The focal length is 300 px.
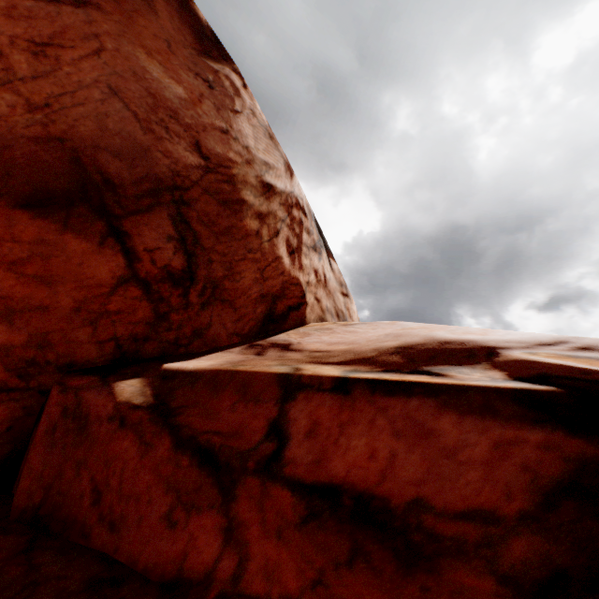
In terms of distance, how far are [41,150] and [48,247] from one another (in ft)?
5.17

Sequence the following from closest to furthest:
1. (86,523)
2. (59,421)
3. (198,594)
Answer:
(198,594), (86,523), (59,421)

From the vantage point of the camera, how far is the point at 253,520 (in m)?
2.82

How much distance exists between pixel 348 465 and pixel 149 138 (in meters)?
5.96

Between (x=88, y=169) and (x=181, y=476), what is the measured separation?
4875 millimetres

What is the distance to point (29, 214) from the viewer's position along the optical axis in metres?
4.51

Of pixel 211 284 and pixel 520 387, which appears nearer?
pixel 520 387

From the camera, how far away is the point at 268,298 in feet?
23.0

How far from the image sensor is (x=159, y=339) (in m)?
5.73

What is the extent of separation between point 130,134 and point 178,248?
208 cm

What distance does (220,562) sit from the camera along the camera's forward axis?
268 cm

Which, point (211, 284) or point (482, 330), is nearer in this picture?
point (482, 330)

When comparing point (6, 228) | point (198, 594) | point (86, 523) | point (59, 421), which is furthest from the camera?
point (6, 228)

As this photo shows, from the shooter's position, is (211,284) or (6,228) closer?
(6,228)

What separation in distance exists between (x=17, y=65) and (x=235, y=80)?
4.22m

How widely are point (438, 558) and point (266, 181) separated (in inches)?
277

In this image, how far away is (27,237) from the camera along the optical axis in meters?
4.49

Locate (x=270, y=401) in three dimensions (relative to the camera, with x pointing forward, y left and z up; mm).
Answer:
(3713, 354, -1271)

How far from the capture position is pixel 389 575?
88.2 inches

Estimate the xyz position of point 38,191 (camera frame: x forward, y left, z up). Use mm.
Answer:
(4617, 4018, 1667)

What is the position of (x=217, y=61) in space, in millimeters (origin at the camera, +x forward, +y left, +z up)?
(7309, 1998, 5813)

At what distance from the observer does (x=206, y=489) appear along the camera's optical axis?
124 inches

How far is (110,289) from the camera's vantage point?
520 cm
